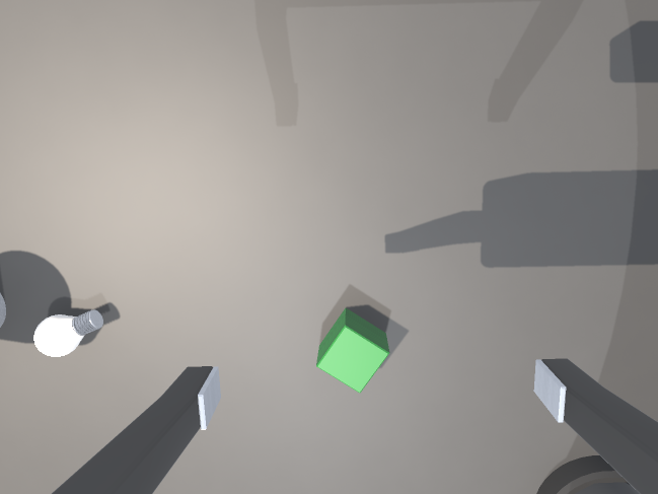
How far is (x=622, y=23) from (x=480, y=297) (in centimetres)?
19.0

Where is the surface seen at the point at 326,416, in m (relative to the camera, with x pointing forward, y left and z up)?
(0.355, 0.002, -0.125)

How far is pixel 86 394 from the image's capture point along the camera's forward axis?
0.36 m

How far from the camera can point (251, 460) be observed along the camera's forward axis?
36.5 cm

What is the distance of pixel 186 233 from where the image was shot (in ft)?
1.08

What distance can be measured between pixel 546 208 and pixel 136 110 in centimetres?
27.6

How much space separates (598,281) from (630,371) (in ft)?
0.24

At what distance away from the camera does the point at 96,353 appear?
351 mm

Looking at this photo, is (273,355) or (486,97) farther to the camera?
(273,355)

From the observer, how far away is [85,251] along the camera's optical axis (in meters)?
0.34

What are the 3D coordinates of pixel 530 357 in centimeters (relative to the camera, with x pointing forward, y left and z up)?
(33.8, -14.3, -7.8)

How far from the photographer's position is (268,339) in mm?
343

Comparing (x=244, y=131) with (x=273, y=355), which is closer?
(x=244, y=131)

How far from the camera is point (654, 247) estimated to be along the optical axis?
0.32m

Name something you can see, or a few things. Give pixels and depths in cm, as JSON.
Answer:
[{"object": "block", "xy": [353, 350], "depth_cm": 30.5}, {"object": "bulb", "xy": [65, 332], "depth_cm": 32.3}]

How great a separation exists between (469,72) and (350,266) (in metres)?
0.15

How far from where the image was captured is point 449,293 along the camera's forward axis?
33.0 centimetres
